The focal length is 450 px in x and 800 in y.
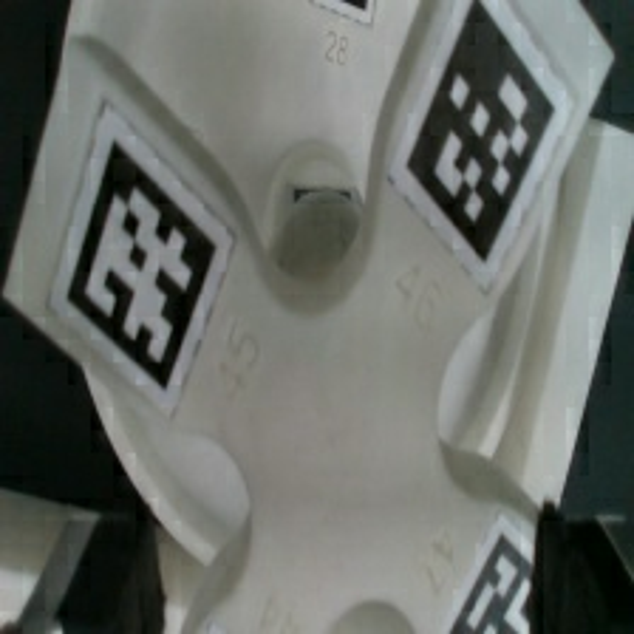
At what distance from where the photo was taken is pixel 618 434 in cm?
23.0

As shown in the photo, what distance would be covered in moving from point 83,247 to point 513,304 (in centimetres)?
17.8

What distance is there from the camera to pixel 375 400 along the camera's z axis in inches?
3.68

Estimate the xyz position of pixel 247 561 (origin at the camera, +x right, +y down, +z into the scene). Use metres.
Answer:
(-0.016, 0.031, 0.098)

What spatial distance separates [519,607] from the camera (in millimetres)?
105

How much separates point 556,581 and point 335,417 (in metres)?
0.043

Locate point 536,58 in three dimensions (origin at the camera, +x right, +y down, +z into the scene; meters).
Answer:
(0.038, -0.026, 0.080)

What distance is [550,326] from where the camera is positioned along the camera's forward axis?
0.628 ft

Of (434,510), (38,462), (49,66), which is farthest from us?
(38,462)

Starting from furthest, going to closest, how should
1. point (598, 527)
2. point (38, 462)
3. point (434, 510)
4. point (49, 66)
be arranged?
point (38, 462) > point (49, 66) > point (434, 510) > point (598, 527)

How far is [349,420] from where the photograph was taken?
0.094 m

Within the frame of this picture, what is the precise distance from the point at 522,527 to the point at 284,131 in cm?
12.7

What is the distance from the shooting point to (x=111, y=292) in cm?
8.4

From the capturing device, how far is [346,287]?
0.089 metres

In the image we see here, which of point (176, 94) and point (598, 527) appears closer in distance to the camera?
point (598, 527)

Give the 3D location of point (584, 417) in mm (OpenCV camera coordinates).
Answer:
(133, 30, 227)

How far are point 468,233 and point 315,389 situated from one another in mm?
35

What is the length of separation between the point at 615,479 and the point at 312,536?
0.687ft

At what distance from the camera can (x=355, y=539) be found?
9.9 cm

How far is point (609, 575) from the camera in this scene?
0.227 feet

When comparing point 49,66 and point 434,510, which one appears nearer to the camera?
point 434,510

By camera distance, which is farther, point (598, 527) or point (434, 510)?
point (434, 510)

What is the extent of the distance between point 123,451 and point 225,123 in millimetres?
92
